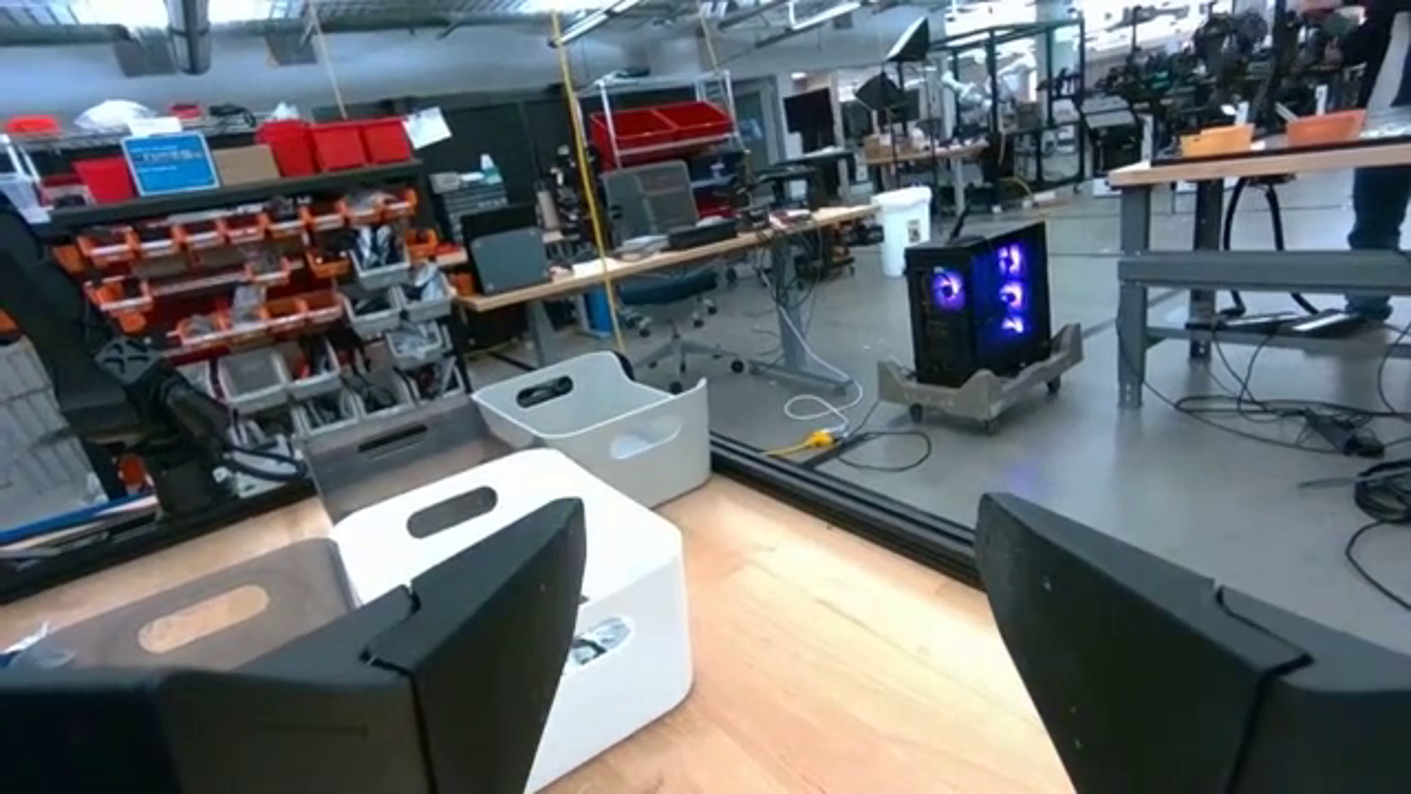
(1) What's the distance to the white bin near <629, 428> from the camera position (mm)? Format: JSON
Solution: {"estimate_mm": 518}
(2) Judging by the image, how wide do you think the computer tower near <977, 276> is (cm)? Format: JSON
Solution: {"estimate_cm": 53.1}
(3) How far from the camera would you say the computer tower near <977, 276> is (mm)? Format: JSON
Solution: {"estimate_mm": 2463}
